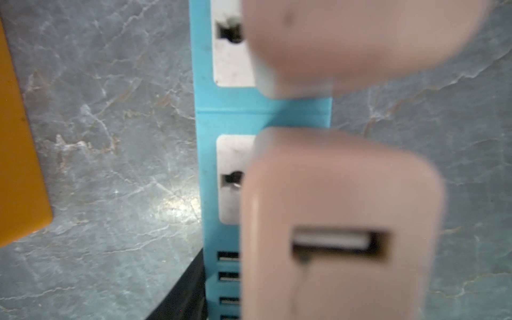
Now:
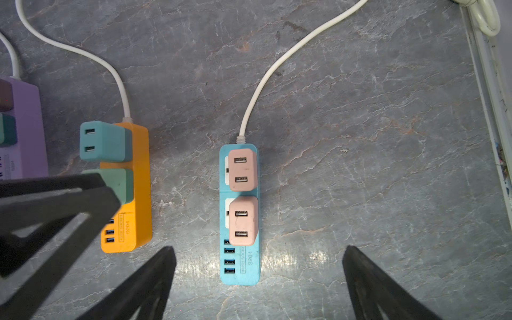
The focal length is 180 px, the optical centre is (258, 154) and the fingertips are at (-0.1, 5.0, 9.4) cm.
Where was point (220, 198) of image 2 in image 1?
[200, 136]
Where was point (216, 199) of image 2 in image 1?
[195, 143]
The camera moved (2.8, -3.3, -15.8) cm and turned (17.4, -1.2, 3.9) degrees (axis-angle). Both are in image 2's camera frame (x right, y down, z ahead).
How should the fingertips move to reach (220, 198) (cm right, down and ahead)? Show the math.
In image 1: (200, 136)
Lens distortion: small
Corrected for the turn = (200, 136) rotated by (-17.4, 1.2, -3.9) degrees = (204, 195)
Disparity in x = 204 - 220 = -16 px
Pixels from centre = 204 - 258 = -54 px
Depth = (focal length × move right - pixels from centre × move ahead) / disparity = (180 × 2.8 - (-54) × (-15.8)) / (-16) = (504 - 853.2) / (-16) = -349.2 / (-16) = 21.8 cm
Right of the camera ≈ -4.6 cm
Down from the camera ≈ 5.1 cm
Offset = (right, down, depth) - fingertips = (-4.6, 5.1, 21.8) - (-0.1, 5.0, 9.4) = (-4.5, 0.1, 12.4) cm
Would the fingertips close on that exact spot? no
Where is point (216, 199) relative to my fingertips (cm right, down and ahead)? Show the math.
In image 1: (195, 143)
Lens distortion: small
Corrected for the turn = (195, 143) rotated by (-17.4, 1.2, -3.9) degrees = (199, 203)
Disparity in x = 199 - 216 = -17 px
Pixels from centre = 199 - 258 = -59 px
Depth = (focal length × move right - pixels from centre × move ahead) / disparity = (180 × 2.8 - (-59) × (-15.8)) / (-17) = (504 - 932.2) / (-17) = -428.2 / (-17) = 25.2 cm
Right of the camera ≈ -5.9 cm
Down from the camera ≈ 6.0 cm
Offset = (right, down, depth) - fingertips = (-5.9, 6.0, 25.2) - (-0.1, 5.0, 9.4) = (-5.8, 1.0, 15.8) cm
Would the fingertips close on that exact spot? no
